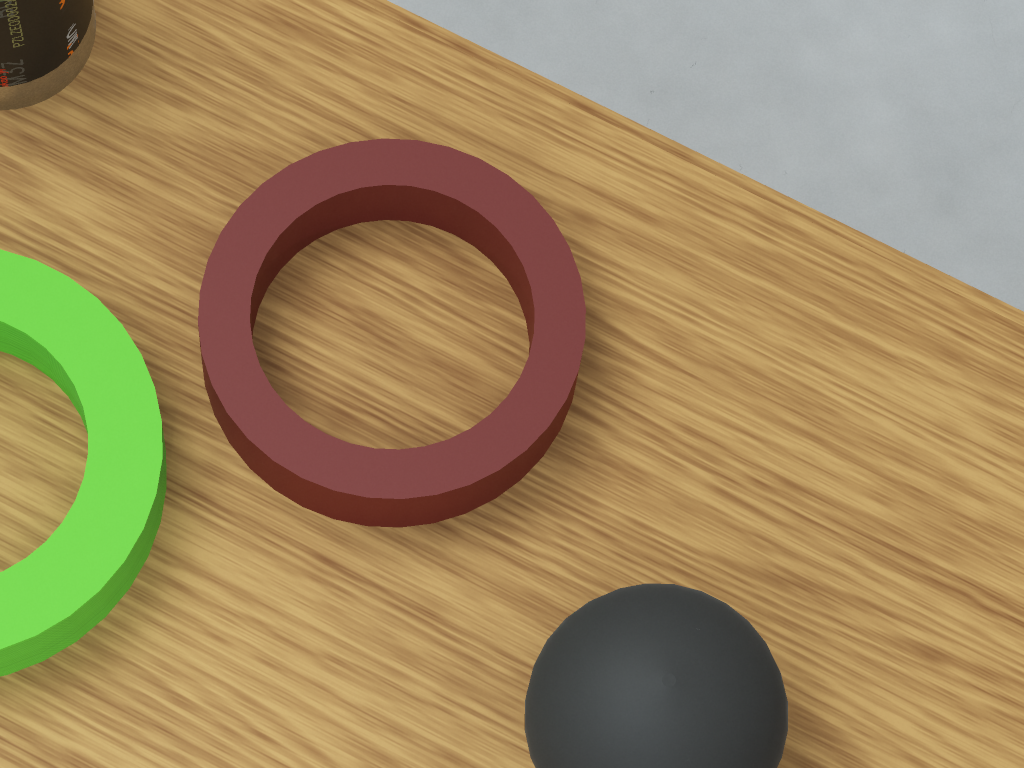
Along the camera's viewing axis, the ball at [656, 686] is 79.9 centimeters out.
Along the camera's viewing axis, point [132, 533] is 85.0 centimeters out.
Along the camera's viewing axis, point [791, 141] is 127.8 centimeters out.
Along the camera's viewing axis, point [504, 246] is 89.0 centimeters out.
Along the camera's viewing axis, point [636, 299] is 90.7 centimeters out.
